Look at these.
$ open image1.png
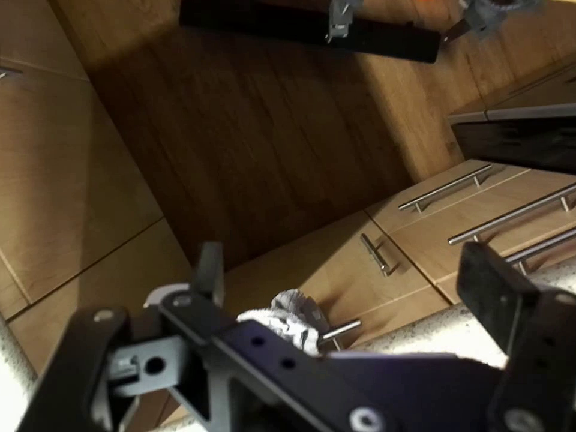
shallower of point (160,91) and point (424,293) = point (424,293)
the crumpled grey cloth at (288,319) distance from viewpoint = 558 millimetres
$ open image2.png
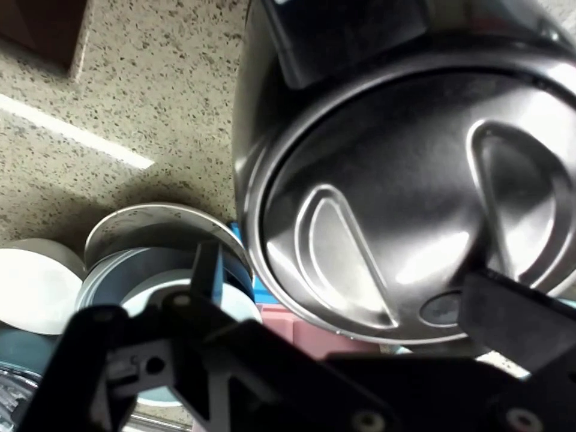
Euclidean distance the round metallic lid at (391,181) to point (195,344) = 71 millimetres
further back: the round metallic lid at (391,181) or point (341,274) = point (341,274)
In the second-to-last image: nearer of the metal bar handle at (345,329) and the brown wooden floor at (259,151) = the metal bar handle
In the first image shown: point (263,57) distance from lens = 1178 millimetres
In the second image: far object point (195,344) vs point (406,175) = point (406,175)
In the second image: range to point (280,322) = 520 millimetres
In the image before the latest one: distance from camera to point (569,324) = 107 millimetres
